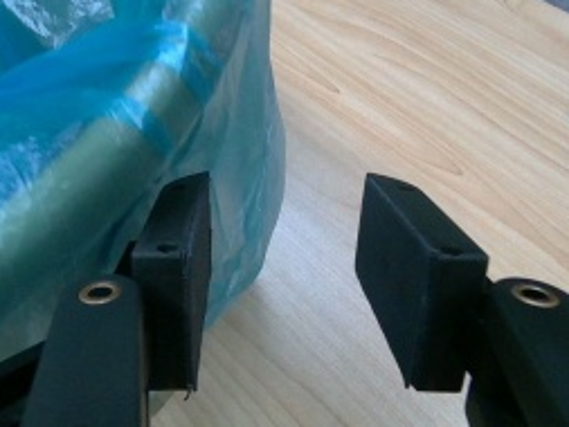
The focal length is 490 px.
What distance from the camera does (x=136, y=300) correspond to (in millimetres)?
67

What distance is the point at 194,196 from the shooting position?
90 millimetres

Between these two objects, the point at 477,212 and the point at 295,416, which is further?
the point at 477,212

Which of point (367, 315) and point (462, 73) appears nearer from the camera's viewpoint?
point (367, 315)

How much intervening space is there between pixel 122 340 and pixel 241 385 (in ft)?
0.634

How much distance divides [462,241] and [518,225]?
235 mm

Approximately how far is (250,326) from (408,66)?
0.222 meters

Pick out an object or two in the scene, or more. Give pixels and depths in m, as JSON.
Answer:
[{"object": "smooth greenish bin", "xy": [43, 194], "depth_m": 0.076}]

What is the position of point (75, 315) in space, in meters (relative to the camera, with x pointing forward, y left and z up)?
(0.063, 0.028, -0.014)

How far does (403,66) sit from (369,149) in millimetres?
83

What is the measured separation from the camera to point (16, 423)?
2.40 inches

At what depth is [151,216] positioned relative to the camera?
0.269 feet

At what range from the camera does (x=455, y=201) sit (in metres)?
0.299

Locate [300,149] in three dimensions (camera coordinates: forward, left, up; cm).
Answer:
(31.7, -1.0, 4.2)

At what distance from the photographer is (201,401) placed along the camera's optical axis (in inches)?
9.28

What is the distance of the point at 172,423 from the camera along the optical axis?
0.230 m

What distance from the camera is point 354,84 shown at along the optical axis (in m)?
0.348

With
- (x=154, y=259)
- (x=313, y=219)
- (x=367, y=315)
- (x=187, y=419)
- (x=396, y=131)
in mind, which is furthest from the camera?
(x=396, y=131)
